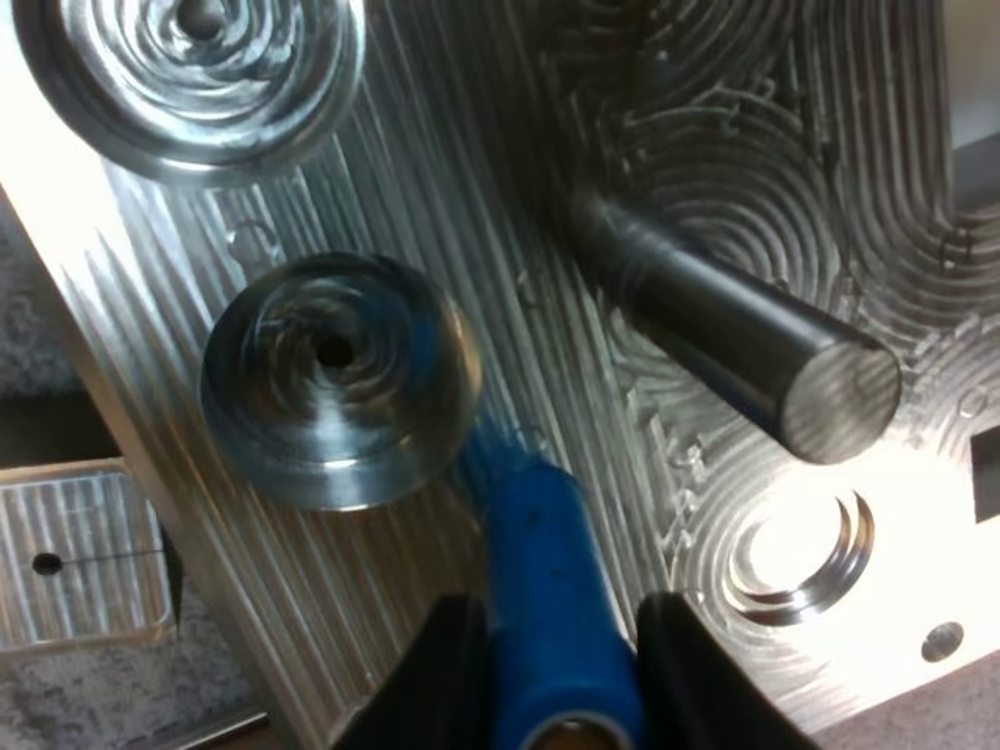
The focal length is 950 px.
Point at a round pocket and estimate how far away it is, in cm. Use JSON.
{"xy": [338, 375], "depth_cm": 14.6}
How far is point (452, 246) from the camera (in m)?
0.137
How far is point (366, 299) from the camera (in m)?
0.139
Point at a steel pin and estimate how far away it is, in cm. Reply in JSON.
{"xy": [733, 336], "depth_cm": 12.4}
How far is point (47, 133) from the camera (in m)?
0.118
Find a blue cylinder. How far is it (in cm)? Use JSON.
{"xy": [538, 547], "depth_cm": 11.7}
